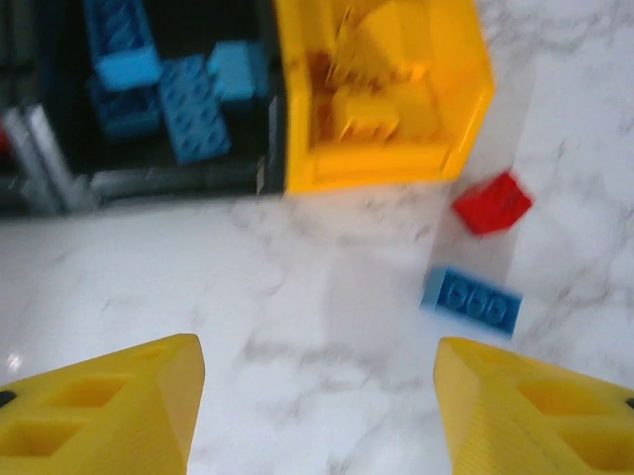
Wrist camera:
**Question:** If you slide a card upward over the picture from the bottom, which of the blue lego at pixel [457, 292] or the red lego at pixel [491, 205] disappears sooner? Answer in JSON.
**Answer:** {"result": "the blue lego"}

**Question:** Was the camera aimed too far right to have the blue lego at pixel [457, 292] centred? Answer in JSON.
**Answer:** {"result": "no"}

